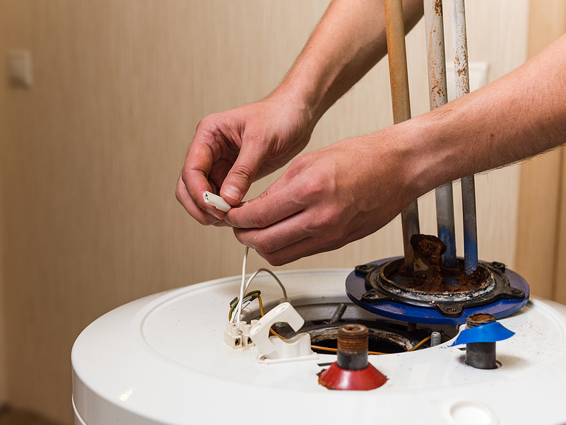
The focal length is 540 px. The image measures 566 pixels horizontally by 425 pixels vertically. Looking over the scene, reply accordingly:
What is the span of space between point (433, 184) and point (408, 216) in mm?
115

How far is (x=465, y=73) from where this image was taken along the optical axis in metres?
0.62

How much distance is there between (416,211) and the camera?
663 millimetres

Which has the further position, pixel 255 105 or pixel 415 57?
pixel 415 57

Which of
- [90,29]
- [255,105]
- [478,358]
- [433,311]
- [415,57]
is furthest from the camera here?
[90,29]

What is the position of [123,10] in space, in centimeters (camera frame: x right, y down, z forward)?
(-41, -51, 138)

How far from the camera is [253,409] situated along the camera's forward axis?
16.1 inches

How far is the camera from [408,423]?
39 centimetres

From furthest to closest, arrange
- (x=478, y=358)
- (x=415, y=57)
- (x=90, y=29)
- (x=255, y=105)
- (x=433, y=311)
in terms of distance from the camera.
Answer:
(x=90, y=29)
(x=415, y=57)
(x=255, y=105)
(x=433, y=311)
(x=478, y=358)

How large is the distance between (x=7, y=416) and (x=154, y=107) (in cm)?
115

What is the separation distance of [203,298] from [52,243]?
1134 millimetres

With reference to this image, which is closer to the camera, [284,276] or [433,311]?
[433,311]

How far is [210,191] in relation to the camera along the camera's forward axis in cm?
66

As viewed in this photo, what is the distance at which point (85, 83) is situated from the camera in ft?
4.84

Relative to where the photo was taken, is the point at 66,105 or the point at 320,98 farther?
the point at 66,105

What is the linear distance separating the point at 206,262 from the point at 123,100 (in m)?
0.48

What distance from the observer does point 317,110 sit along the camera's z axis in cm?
80

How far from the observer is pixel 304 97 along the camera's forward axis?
76 cm

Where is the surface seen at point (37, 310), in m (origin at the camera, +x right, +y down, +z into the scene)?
(-0.77, 0.31, 1.72)

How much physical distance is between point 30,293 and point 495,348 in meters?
1.60

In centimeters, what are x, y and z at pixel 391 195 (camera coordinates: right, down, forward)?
(11, -2, 55)

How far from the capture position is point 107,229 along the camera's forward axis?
1.53 m

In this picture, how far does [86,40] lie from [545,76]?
1.28 m
